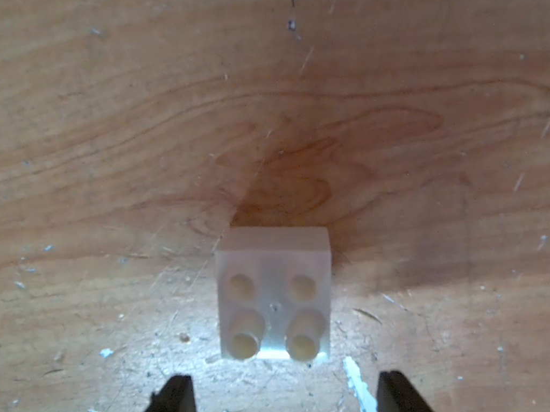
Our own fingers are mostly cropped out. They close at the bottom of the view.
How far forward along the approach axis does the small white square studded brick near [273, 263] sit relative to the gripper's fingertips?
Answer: Around 0.017 meters
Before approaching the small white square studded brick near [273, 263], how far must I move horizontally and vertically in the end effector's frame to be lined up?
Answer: 0.004 meters left / 0.026 meters up
